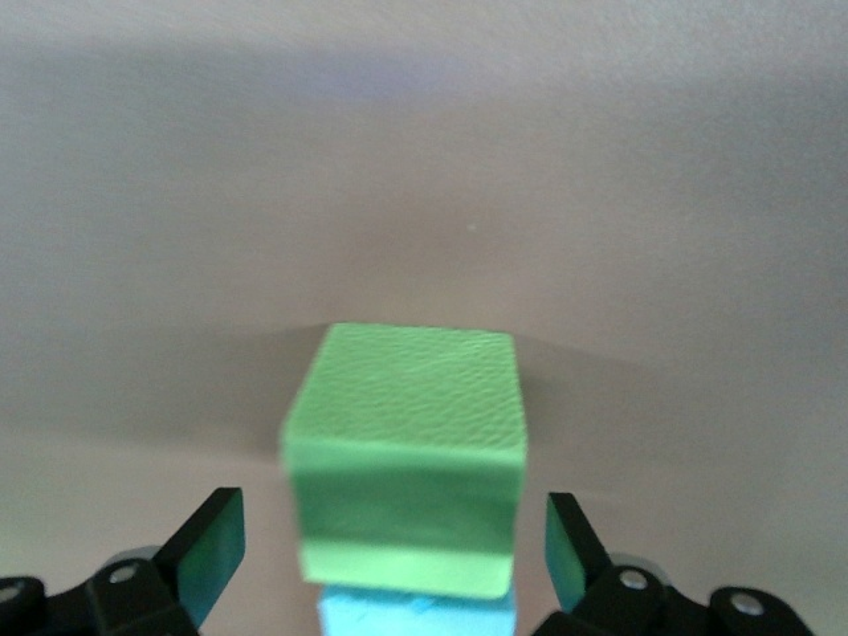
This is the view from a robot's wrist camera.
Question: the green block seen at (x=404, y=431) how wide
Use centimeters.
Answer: 5.7 centimeters

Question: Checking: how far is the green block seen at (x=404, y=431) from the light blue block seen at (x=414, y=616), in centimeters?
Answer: 6.9 centimeters

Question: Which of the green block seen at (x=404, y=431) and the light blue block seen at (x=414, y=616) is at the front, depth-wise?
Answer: the green block

